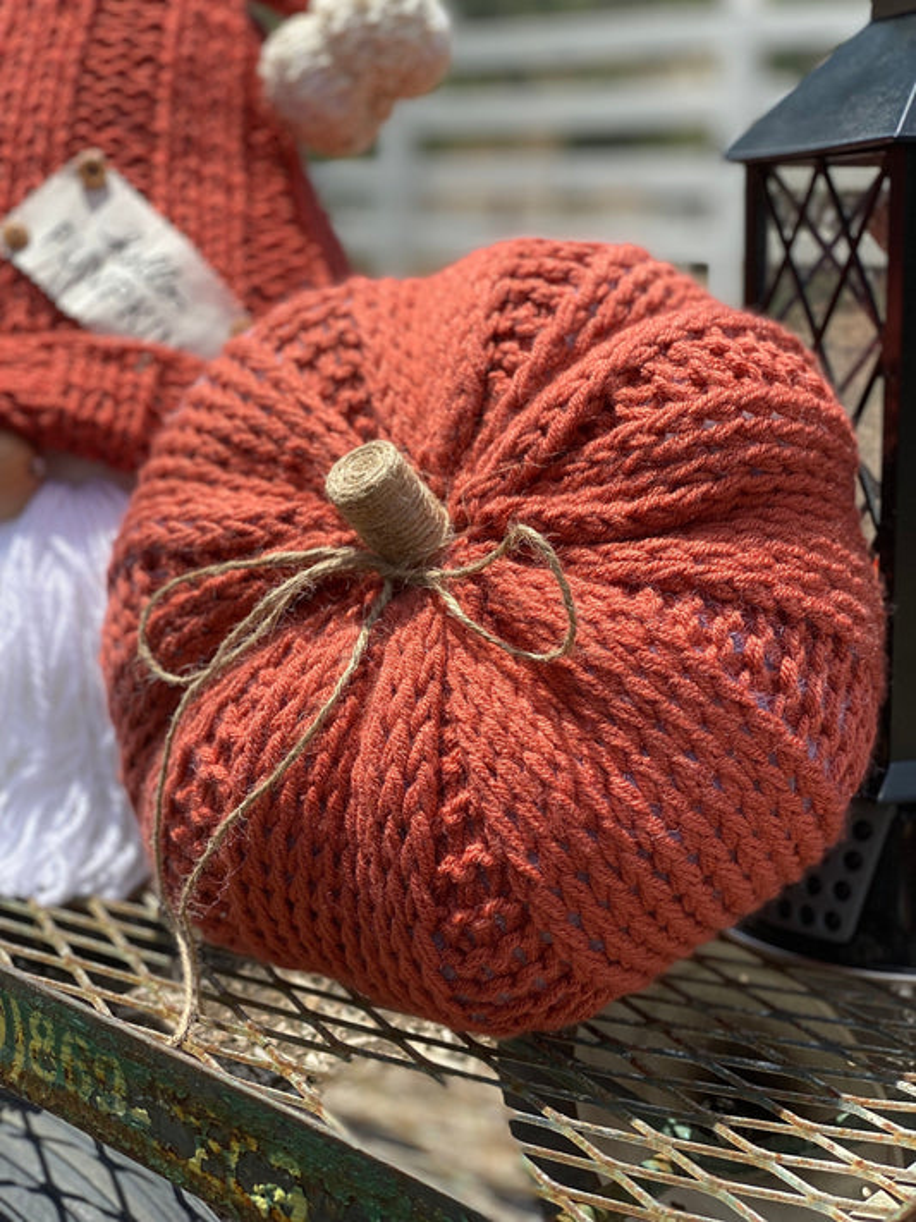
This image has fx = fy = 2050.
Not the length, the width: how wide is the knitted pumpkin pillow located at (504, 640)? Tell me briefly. I'd put it at 26.5 cm.
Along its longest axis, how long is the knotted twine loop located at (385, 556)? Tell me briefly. 19.3 cm or so.
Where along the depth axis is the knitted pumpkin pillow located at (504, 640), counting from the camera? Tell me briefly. Depth: 65.0 cm.
